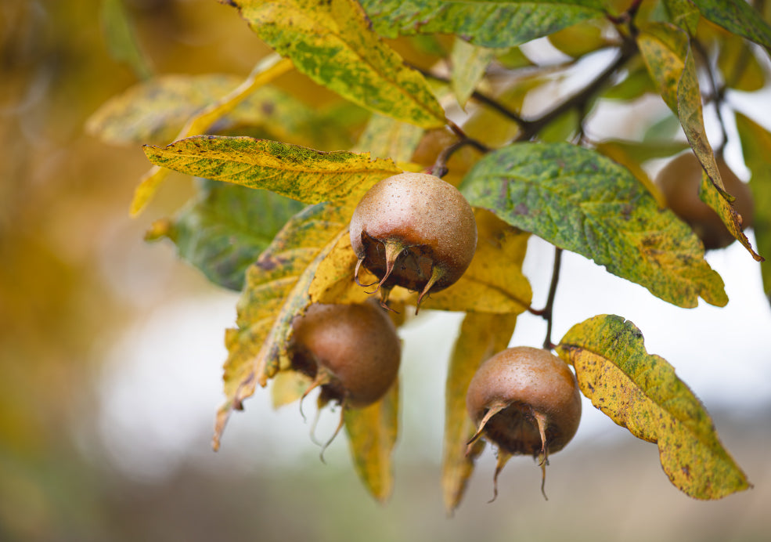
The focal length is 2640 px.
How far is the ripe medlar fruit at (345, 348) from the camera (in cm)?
78.6
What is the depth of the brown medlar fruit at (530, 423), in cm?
75.8
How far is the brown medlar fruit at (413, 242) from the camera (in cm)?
73.9
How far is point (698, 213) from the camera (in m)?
0.85
